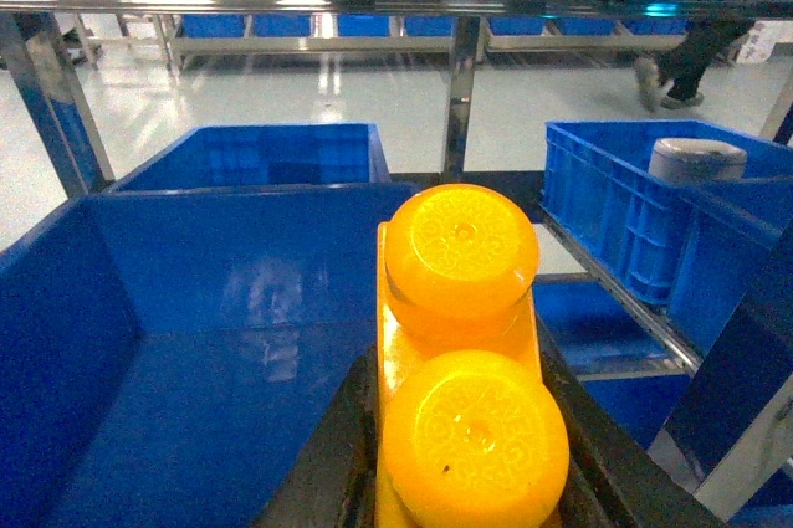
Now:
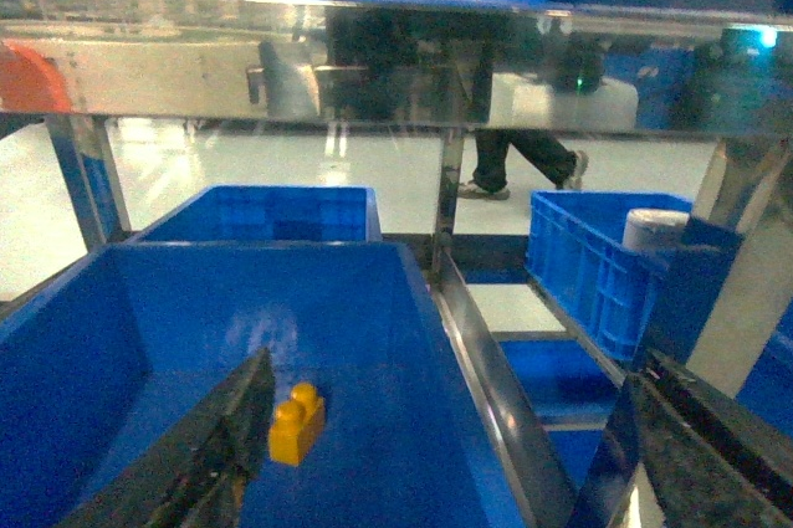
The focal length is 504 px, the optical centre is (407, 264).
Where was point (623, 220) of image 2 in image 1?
[648, 151]
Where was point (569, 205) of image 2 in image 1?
[589, 136]
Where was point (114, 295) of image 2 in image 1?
[95, 252]
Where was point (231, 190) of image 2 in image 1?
[220, 131]
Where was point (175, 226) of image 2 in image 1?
[159, 173]
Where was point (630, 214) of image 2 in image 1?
[658, 144]
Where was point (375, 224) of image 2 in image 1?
[381, 163]
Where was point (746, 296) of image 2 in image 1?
out of view
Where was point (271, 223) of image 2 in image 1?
[266, 166]
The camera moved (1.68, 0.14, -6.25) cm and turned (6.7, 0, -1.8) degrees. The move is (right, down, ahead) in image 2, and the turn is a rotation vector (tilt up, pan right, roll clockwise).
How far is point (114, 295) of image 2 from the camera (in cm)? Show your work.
Same point in image 1: (95, 252)
Lens distortion: small
With the camera's turn undone = (95, 252) rotated by (-6.7, 0, 1.8) degrees = (94, 301)
Parallax in x = 94 − 114 = -20 px
Pixels from centre = 94 − 407 = -313 px
Depth = (focal length × move right − pixels from centre × move ahead) ÷ parallax = (504 × 1.68 − (-313) × (-6.25)) ÷ (-20) = (846.72 − 1956.25) ÷ (-20) = -1109.53 ÷ (-20) = 55.5 cm
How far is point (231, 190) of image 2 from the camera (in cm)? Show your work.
Same point in image 1: (220, 131)
Lens distortion: small
With the camera's turn undone = (220, 131) rotated by (-6.7, 0, 1.8) degrees = (228, 187)
Parallax in x = 228 − 231 = -3 px, too small to triangulate
Estimated depth ≈ 98.7 cm
